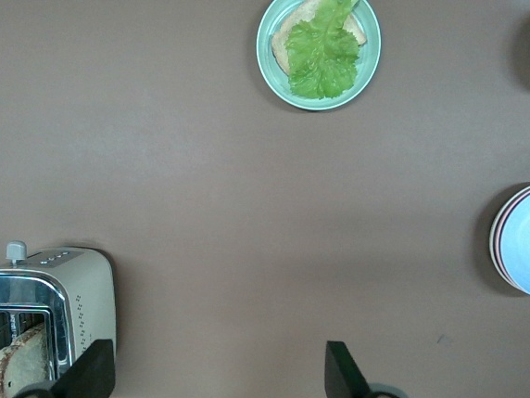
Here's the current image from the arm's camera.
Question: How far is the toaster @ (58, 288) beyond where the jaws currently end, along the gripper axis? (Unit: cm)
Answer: 31.0 cm from the fingertips.

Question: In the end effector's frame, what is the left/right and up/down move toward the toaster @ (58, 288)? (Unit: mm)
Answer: Shift 235 mm left and 47 mm down.

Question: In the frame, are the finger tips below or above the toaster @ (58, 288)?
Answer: The finger tips appear below the toaster @ (58, 288) in the frame.

